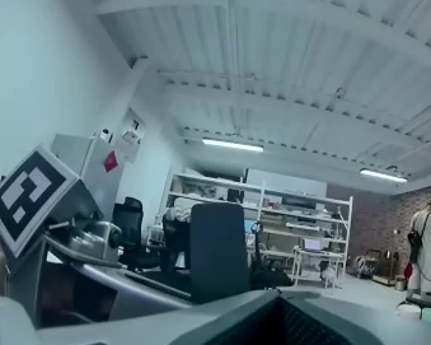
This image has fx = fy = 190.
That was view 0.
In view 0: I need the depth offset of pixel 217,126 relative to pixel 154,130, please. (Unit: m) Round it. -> Relative to pixel 154,130, pixel 217,126 is further back by 1.0 meters.
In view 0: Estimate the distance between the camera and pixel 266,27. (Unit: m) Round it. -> The z-distance from the camera to pixel 266,27 is 1.6 meters.
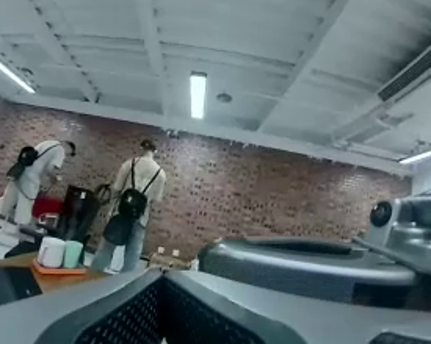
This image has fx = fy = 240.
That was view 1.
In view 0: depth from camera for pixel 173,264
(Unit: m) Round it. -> From where the picture was taken, pixel 173,264 is about 1.8 meters away.
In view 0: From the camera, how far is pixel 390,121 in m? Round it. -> The distance from the camera to pixel 390,121 is 2.0 meters.
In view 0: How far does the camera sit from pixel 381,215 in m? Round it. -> Pixel 381,215 is at a depth of 3.8 meters.
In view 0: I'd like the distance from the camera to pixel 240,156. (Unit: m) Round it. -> The distance between the camera and pixel 240,156 comes out to 4.3 meters.
